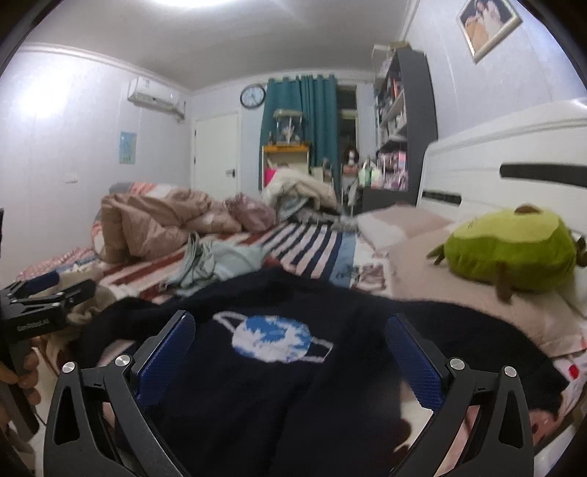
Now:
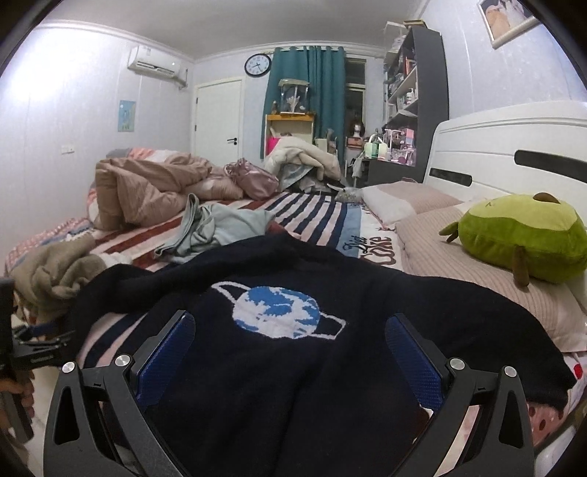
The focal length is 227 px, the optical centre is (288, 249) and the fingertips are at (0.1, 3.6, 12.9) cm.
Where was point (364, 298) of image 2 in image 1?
[351, 324]
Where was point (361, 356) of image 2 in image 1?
[347, 375]
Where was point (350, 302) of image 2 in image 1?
[338, 328]
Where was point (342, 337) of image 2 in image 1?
[329, 359]
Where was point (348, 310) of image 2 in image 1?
[336, 335]
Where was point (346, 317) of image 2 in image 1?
[335, 341]
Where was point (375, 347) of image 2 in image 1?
[360, 367]
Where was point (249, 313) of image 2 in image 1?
[246, 340]
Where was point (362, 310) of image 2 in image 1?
[349, 334]
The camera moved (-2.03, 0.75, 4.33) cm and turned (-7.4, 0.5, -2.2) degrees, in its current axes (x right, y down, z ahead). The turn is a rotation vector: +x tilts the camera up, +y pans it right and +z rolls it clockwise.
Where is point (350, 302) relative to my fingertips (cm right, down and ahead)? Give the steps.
Same point in image 1: (338, 328)
Lens distortion: small
Corrected for the turn = (338, 328) rotated by (7.4, -0.5, 2.2) degrees = (332, 298)
Parallax in x = 332 - 350 = -18 px
Pixels from centre = 332 - 288 = 44 px
Depth = (focal length × move right - pixels from centre × move ahead) / parallax = (227 × (-2.03) - 44 × 4.33) / (-18) = (-460.81 - 190.52) / (-18) = -651.33 / (-18) = 36.2 cm
Right of the camera ≈ 10.3 cm
Down from the camera ≈ 8.9 cm
From the fingertips = (right, down, depth) - fingertips = (10.3, 8.9, 36.2) - (0.1, 3.6, 12.9) = (10.2, 5.3, 23.3) cm
Would closing now pinch that exact spot? no
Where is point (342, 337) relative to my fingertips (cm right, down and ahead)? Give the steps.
Same point in image 1: (329, 359)
Lens distortion: small
Corrected for the turn = (329, 359) rotated by (7.4, -0.5, 2.2) degrees = (321, 326)
Parallax in x = 321 - 342 = -21 px
Pixels from centre = 321 - 288 = 33 px
Depth = (focal length × move right - pixels from centre × move ahead) / parallax = (227 × (-2.03) - 33 × 4.33) / (-21) = (-460.81 - 142.89) / (-21) = -603.7 / (-21) = 28.7 cm
Right of the camera ≈ 7.3 cm
Down from the camera ≈ 12.1 cm
From the fingertips = (right, down, depth) - fingertips = (7.3, 12.1, 28.7) - (0.1, 3.6, 12.9) = (7.2, 8.5, 15.8) cm
Would closing now pinch that exact spot? no
